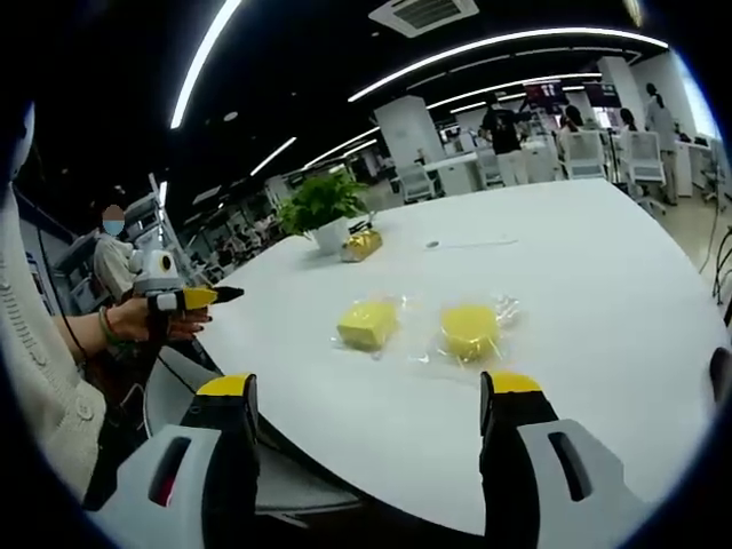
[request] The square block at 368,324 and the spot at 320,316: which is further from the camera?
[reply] the spot at 320,316
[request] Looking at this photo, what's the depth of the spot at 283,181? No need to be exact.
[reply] approximately 531 centimeters
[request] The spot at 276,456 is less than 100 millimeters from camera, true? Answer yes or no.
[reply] no
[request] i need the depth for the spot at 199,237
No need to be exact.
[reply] approximately 481 centimeters
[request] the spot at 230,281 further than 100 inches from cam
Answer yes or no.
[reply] no
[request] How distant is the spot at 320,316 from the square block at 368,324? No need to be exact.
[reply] approximately 22 centimeters
